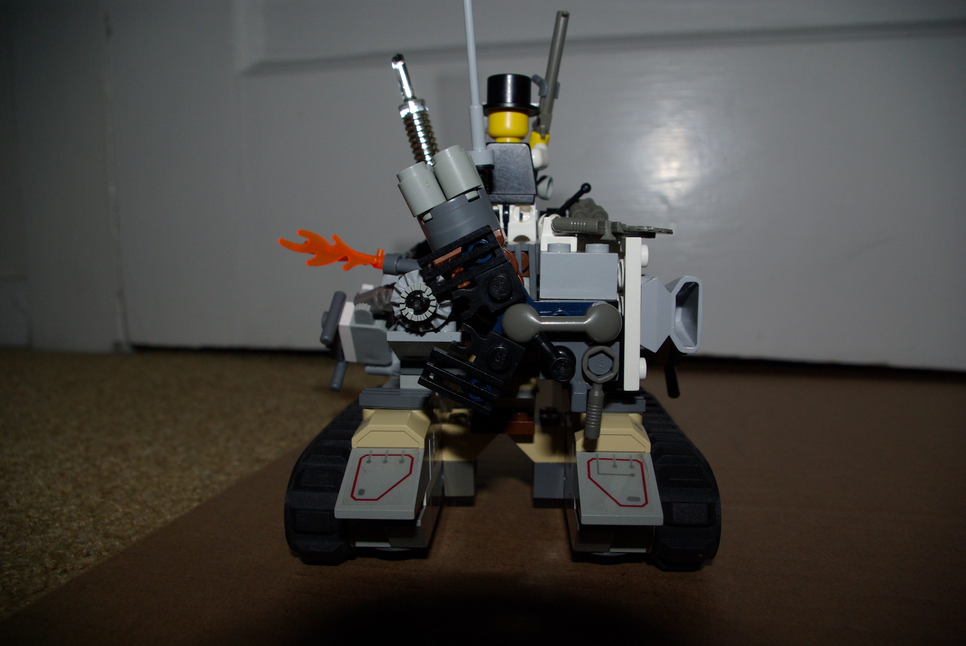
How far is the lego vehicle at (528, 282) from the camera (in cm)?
19.5
